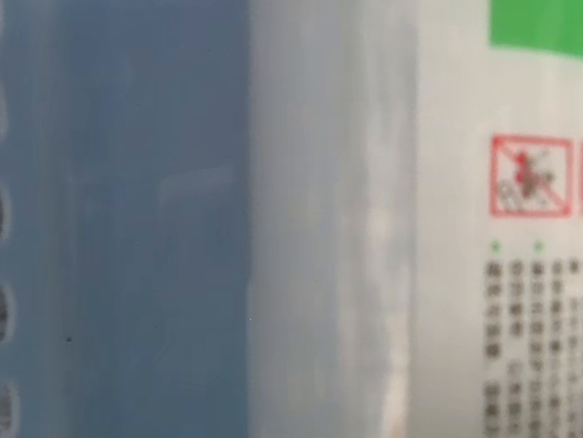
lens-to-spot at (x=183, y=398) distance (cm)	12.2
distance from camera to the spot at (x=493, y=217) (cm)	5.8
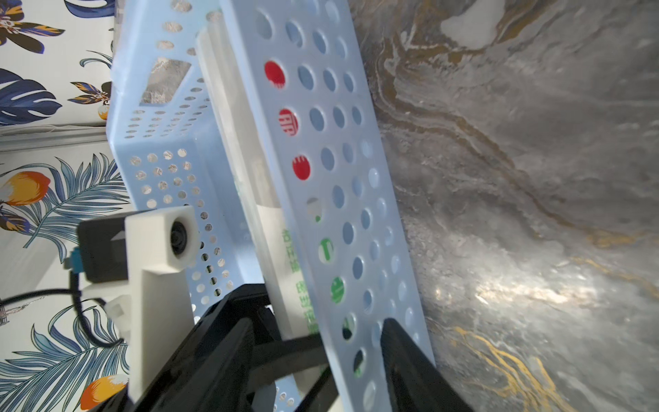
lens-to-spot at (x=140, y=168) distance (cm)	23.4
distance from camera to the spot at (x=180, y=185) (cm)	25.9
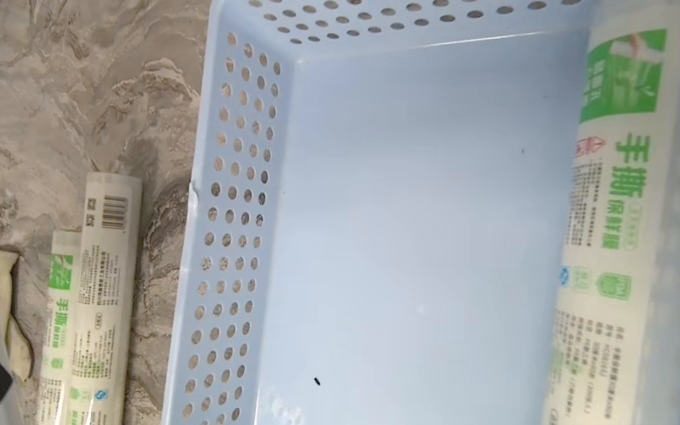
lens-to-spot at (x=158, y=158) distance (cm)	38.8
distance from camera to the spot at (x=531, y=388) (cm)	22.8
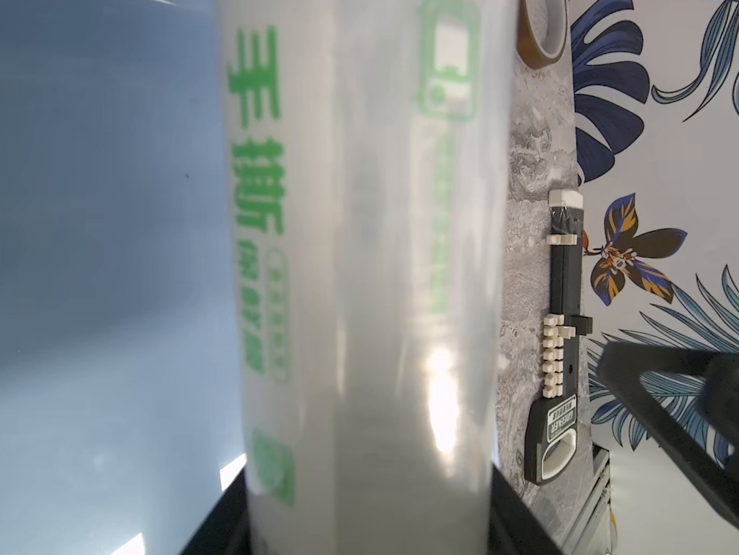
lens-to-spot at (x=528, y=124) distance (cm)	33.2
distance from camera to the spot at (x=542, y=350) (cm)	36.8
